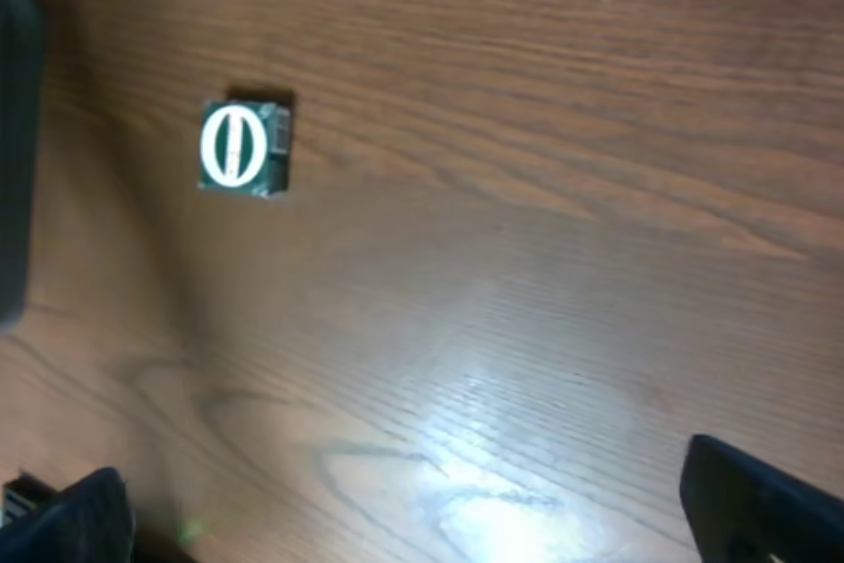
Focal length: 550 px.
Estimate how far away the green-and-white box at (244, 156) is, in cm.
37.5
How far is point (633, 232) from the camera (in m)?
0.309
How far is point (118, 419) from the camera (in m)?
0.515
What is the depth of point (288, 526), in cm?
44.4
